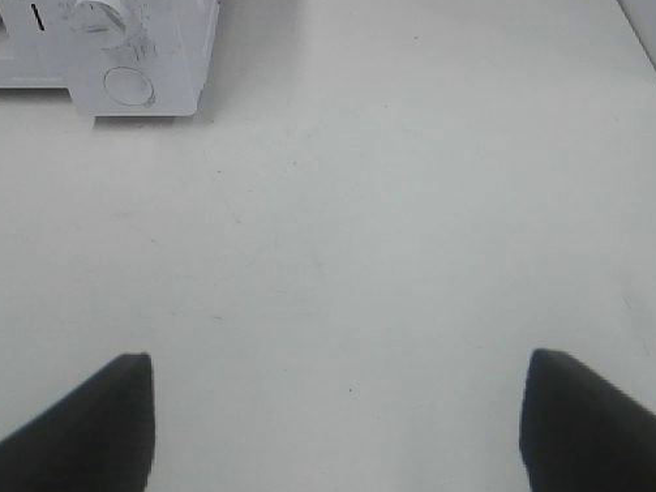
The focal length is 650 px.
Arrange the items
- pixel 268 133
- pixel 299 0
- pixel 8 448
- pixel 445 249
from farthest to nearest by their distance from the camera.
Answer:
pixel 299 0
pixel 268 133
pixel 445 249
pixel 8 448

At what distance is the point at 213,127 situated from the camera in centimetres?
53.1

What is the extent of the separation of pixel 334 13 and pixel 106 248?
33.0 cm

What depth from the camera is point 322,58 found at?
1.930ft

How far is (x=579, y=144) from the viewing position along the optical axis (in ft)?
1.699

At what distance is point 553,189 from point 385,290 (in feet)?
0.525

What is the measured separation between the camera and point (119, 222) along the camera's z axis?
47.1 centimetres

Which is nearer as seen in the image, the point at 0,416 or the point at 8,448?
the point at 8,448

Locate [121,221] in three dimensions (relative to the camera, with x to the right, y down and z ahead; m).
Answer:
(-0.148, -0.018, 0.471)

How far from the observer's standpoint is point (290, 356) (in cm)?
40.2

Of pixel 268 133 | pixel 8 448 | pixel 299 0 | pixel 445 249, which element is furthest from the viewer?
pixel 299 0

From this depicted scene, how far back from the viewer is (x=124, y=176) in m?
0.498

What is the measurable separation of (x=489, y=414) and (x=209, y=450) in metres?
0.160

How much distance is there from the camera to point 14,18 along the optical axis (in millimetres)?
450

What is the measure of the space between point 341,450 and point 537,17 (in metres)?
0.469

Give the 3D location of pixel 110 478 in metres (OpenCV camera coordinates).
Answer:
(-0.032, 0.035, 0.099)

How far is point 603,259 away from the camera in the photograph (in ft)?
1.468

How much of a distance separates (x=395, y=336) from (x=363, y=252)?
0.069 meters

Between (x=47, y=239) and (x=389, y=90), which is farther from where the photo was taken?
(x=389, y=90)

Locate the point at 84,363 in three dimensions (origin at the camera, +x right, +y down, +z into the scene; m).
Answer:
(-0.148, 0.071, 0.402)

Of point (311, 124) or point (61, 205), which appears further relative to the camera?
point (311, 124)

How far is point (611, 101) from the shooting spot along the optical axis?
1.808 feet

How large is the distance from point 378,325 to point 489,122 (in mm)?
219
